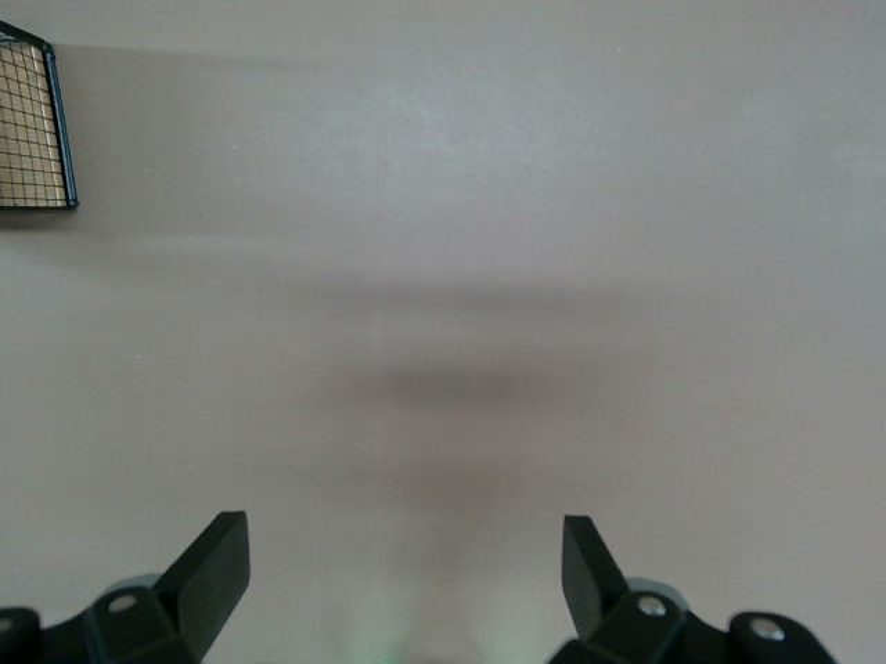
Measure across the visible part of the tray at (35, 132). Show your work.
Real size: about 15.7 cm
Edge pixels: (38, 38), (38, 208)
Apparent size = 208 - 38 = 170 px
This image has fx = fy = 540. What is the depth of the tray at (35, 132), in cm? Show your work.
Distance from the camera = focal length * real size / apparent size = 540 * 15.7 / 170 = 49.9 cm
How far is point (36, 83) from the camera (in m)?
0.51
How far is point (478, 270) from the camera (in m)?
0.57
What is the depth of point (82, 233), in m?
0.56
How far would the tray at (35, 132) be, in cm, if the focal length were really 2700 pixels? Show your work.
Distance from the camera = focal length * real size / apparent size = 2700 * 15.7 / 170 = 249.4 cm
